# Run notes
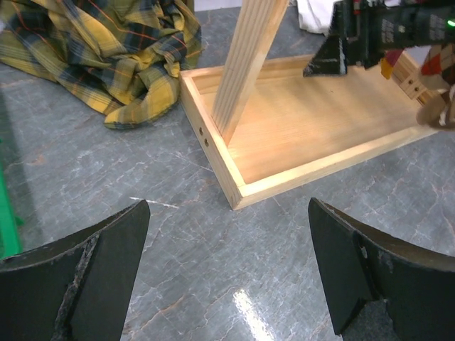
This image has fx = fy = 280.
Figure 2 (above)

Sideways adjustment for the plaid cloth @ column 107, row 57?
18.6 cm left
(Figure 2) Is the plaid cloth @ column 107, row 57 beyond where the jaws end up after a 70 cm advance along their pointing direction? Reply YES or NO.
NO
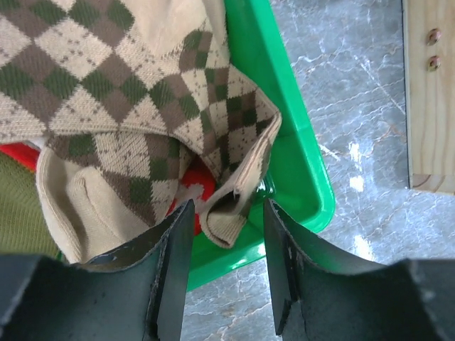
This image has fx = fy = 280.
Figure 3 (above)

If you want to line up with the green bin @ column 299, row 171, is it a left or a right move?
Right
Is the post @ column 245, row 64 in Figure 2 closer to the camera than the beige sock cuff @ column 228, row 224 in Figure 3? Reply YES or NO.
NO
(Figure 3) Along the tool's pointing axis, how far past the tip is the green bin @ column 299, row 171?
About 3.2 cm
